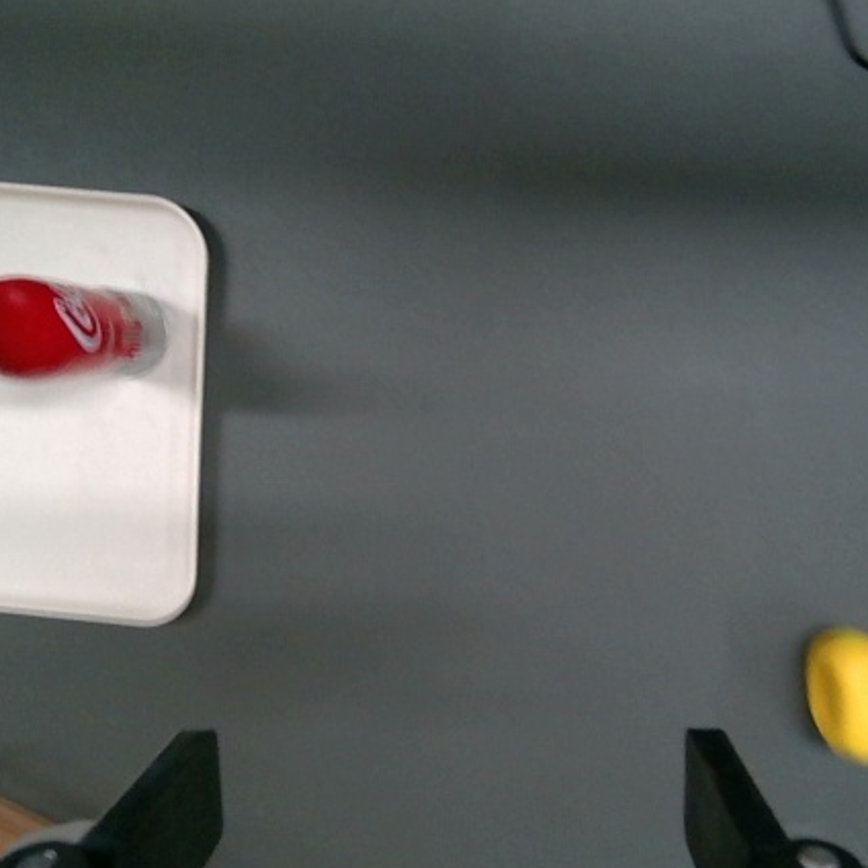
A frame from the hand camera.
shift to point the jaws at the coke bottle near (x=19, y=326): 20.8cm to the left and 9.4cm up
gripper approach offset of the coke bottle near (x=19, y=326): 21.6cm
